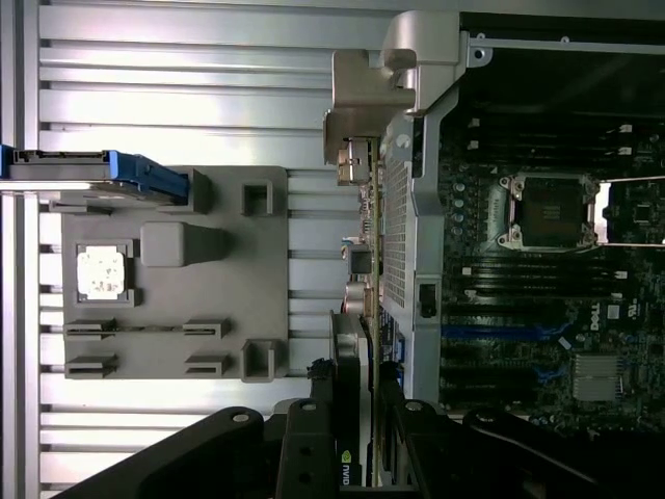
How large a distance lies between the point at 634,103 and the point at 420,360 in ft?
0.994

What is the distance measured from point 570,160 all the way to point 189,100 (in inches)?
14.65

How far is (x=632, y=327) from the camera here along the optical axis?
15.59 inches

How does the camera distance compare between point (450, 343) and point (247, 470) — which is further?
point (450, 343)

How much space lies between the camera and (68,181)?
0.247 m

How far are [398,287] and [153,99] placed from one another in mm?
303

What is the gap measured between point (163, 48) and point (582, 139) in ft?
1.356

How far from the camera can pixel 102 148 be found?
0.399 metres

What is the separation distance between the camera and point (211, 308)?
15.73 inches

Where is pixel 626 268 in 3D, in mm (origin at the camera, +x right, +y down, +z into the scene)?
(286, 14, 393)

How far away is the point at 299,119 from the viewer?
1.311ft

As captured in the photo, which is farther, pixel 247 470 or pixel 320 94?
pixel 320 94

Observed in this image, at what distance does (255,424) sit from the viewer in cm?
9.8

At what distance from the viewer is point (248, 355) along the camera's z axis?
14.82 inches

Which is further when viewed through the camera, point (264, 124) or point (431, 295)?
point (264, 124)

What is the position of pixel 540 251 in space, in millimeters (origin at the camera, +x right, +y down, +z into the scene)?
(200, -3, 389)

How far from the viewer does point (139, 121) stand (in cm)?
39.7
